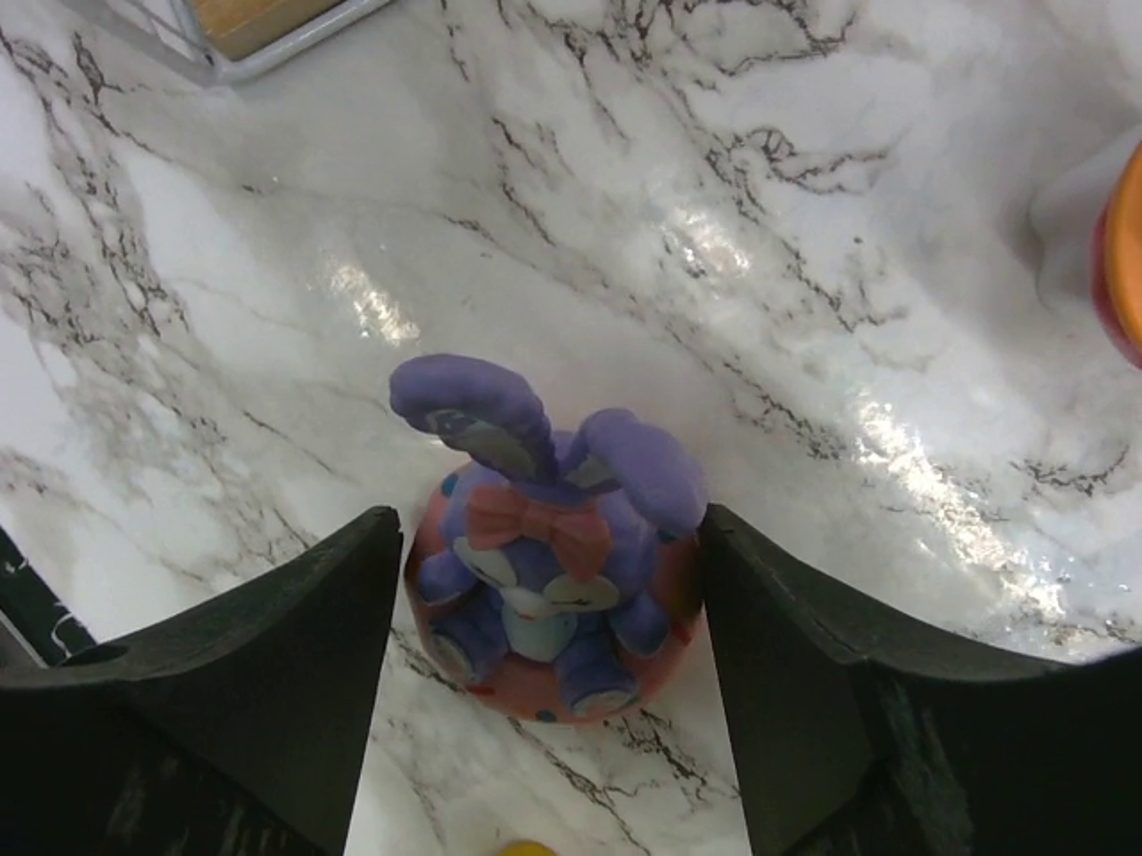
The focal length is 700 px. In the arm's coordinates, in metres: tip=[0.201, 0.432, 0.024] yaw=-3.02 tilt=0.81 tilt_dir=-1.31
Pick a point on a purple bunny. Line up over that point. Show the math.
Purple bunny: at (557, 521)
Where the gripper would land: (547, 524)
Offset right in the image ≈ 0.007 m
Offset up in the image ≈ 0.006 m
Image right, in the arm's axes = (cos(yaw), sin(yaw)) = (cos(-3.02), sin(-3.02)) = (-0.993, -0.121)
Image up, in the arm's axes = (-sin(yaw), cos(yaw)) = (0.121, -0.993)
Move = offset right × image right + offset up × image up = 0.007 × (-0.993, -0.121) + 0.006 × (0.121, -0.993) = (-0.006, -0.007) m
Target = tip + move = (0.201, 0.432) + (-0.006, -0.007) = (0.195, 0.425) m
Distance to move = √((-0.006)² + (-0.007)²) = 0.009 m
Lined up already (within 0.02 m)? 0.009 < 0.02, so yes
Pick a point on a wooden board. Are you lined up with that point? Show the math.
Wooden board: at (239, 27)
Where the gripper would land: (547, 524)
Offset right in the image ≈ -0.062 m
Offset up in the image ≈ 0.103 m
Image right, in the arm's axes = (cos(yaw), sin(yaw)) = (cos(-3.02), sin(-3.02)) = (-0.993, -0.121)
Image up, in the arm's axes = (-sin(yaw), cos(yaw)) = (0.121, -0.993)
Move = offset right × image right + offset up × image up = -0.062 × (-0.993, -0.121) + 0.103 × (0.121, -0.993) = (0.074, -0.095) m
Target = tip + move = (0.201, 0.432) + (0.074, -0.095) = (0.275, 0.337) m
Distance to move = √(0.074² + (-0.095)²) = 0.120 m
Lined up (within 0.02 m)? 0.120 ≥ 0.02, so no
